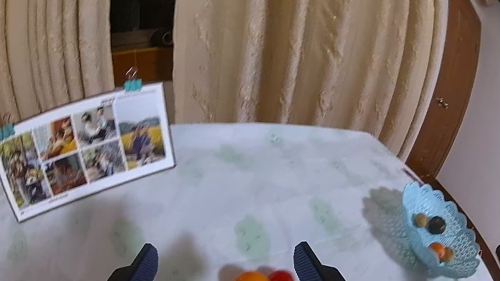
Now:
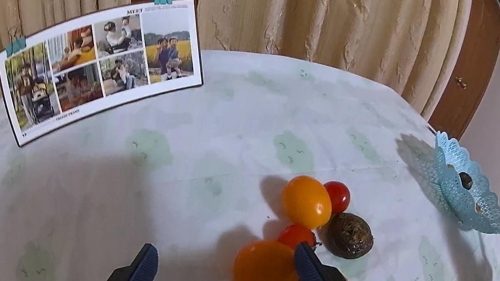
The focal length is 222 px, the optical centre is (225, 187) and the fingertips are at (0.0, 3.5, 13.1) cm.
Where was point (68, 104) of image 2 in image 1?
[57, 189]
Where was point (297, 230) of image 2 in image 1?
out of view
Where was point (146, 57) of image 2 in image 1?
[122, 146]
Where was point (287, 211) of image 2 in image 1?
out of view
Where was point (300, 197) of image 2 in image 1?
out of view
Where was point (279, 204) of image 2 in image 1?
out of view
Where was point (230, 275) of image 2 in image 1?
out of view
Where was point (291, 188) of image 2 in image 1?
out of view
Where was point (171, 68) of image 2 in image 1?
[145, 153]
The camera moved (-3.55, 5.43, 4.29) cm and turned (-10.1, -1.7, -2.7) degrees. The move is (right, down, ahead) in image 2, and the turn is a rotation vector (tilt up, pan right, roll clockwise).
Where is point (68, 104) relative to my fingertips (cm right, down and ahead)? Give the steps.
Match in image 1: (57, 189)
Lens distortion: too large to triangulate
Depth by eye ≈ 22.1 cm
Right of the camera ≈ -20.7 cm
Down from the camera ≈ -10.9 cm
Offset = (right, down, depth) − fingertips = (-20.7, -10.9, 22.1) − (0.0, 3.5, 13.1) = (-20.7, -14.4, 9.0) cm
If I closed now, would that point be between the fingertips? no
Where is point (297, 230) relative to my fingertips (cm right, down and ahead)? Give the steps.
Match in image 1: out of view, so can't triangulate
Depth by eye ≈ 14.5 cm
Right of the camera ≈ 4.9 cm
Down from the camera ≈ 3.0 cm
Offset = (right, down, depth) − fingertips = (4.9, 3.0, 14.5) − (0.0, 3.5, 13.1) = (4.9, -0.5, 1.4) cm
If I closed now, would that point be between the fingertips? maybe
